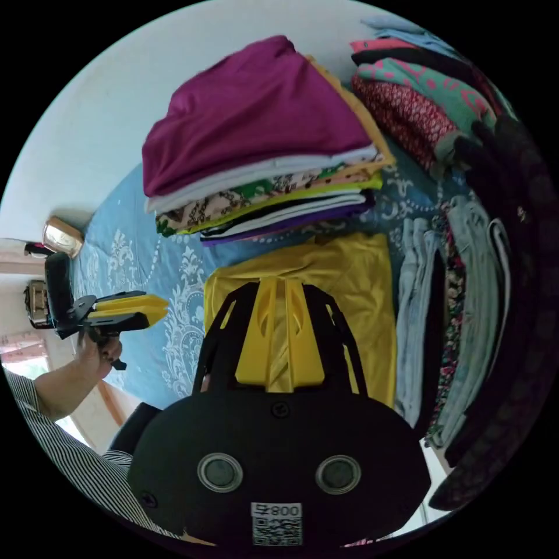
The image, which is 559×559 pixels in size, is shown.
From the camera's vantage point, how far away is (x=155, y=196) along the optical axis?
0.16 metres

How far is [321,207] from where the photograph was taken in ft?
0.97

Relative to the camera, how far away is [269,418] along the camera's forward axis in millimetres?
42

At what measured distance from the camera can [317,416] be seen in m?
0.04

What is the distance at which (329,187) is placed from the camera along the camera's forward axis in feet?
0.79

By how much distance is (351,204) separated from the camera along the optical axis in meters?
0.29
